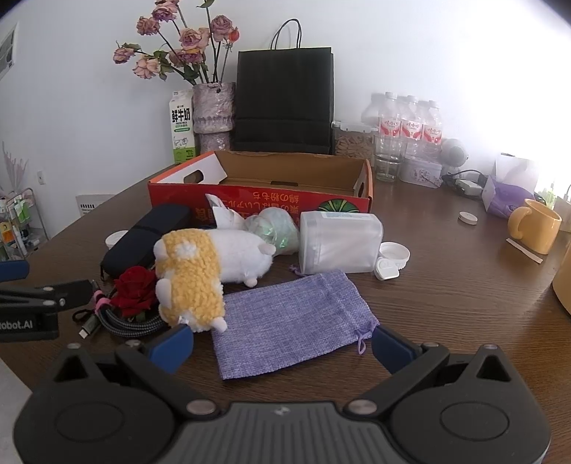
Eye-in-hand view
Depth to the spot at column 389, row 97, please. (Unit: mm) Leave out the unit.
648

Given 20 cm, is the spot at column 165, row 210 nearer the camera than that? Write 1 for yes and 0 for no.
0

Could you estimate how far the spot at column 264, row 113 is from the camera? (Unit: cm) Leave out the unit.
68.2

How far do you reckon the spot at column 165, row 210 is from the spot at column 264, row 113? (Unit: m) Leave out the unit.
0.440

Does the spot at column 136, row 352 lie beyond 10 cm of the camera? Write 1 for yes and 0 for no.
0

